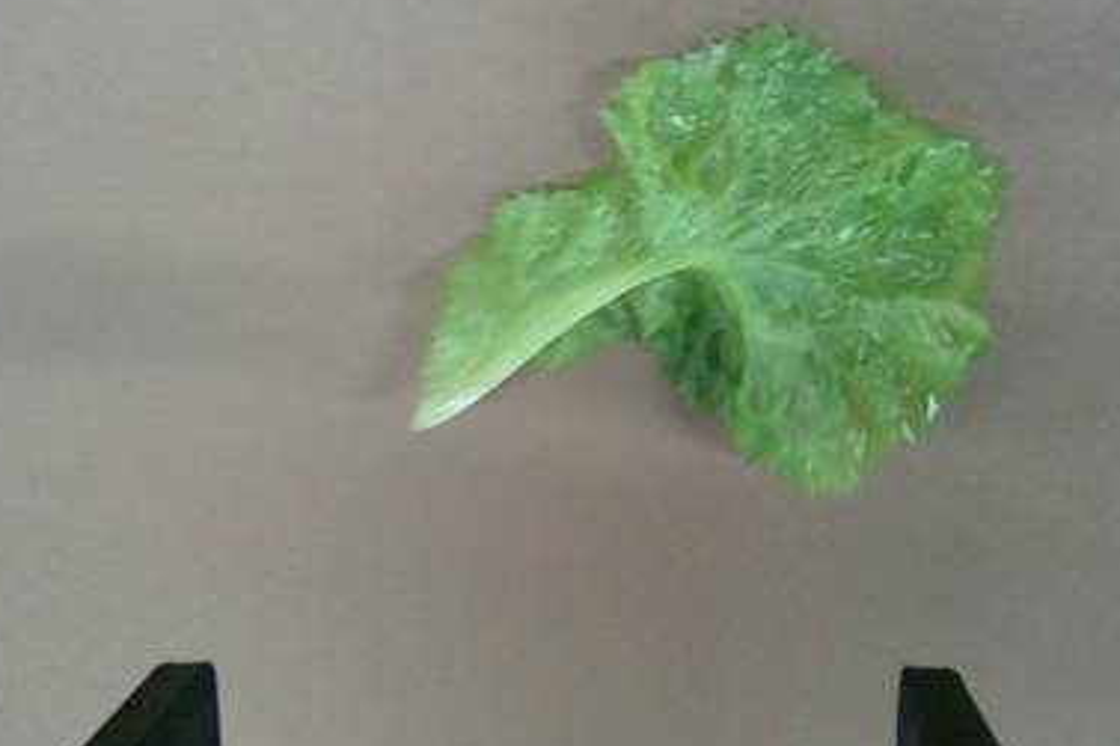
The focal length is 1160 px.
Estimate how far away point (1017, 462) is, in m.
0.363
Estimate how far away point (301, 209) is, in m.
0.326
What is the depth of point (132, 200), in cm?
32.3
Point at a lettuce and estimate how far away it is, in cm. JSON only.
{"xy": [782, 227], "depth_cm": 31.8}
